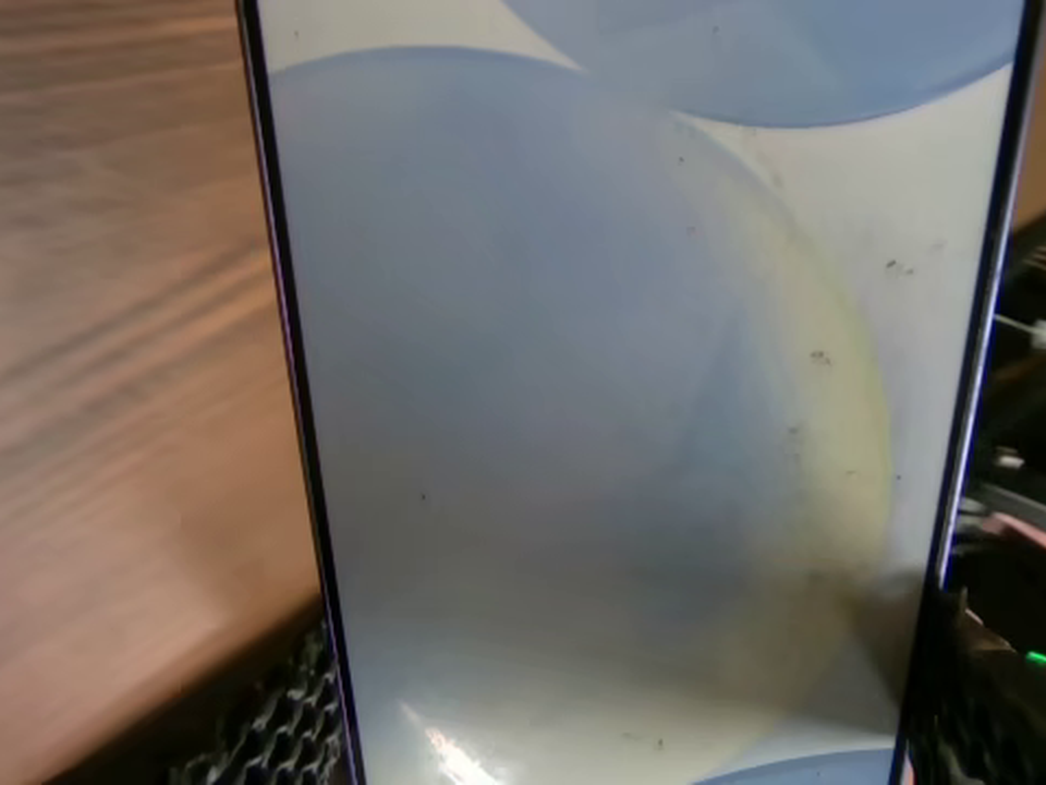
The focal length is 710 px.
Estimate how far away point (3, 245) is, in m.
0.15
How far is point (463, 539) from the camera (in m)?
0.09
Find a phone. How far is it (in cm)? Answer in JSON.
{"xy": [639, 208], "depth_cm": 7.4}
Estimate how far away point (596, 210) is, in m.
0.07
